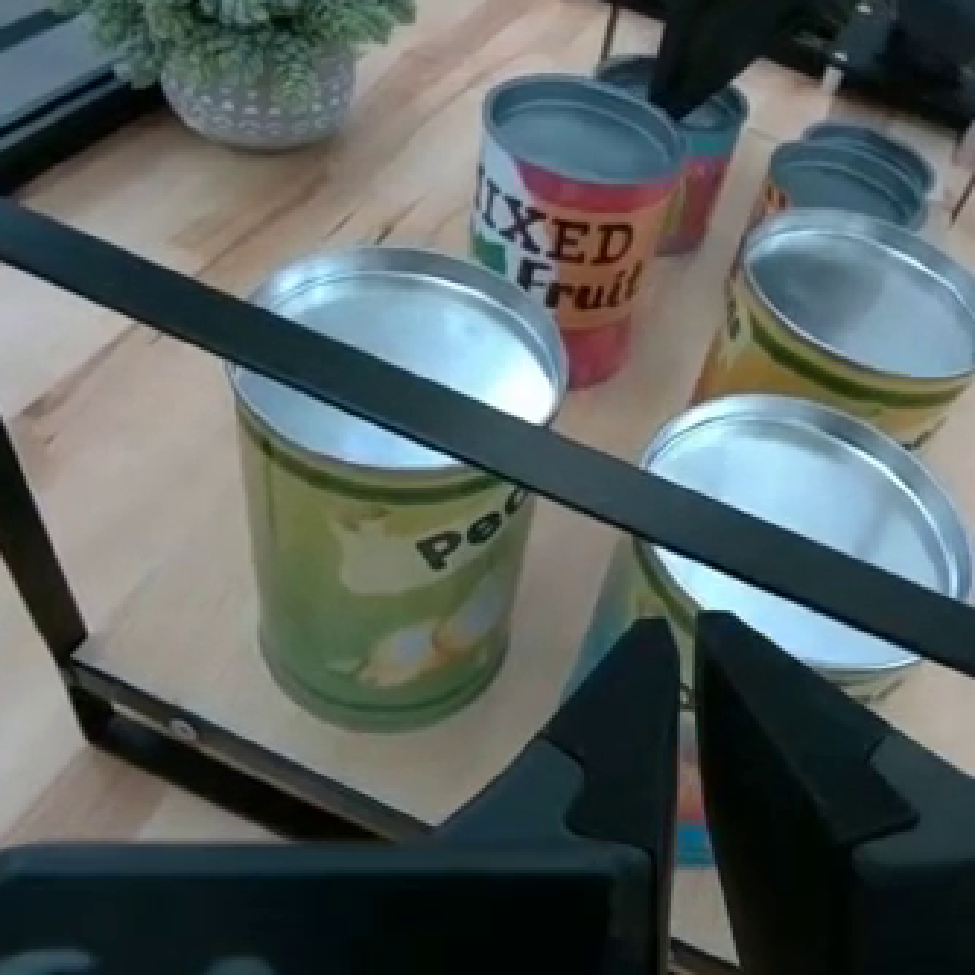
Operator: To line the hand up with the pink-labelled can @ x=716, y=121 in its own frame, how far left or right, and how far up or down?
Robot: right: 0.040m and up: 0.066m
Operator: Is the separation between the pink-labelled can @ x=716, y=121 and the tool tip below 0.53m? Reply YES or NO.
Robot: YES
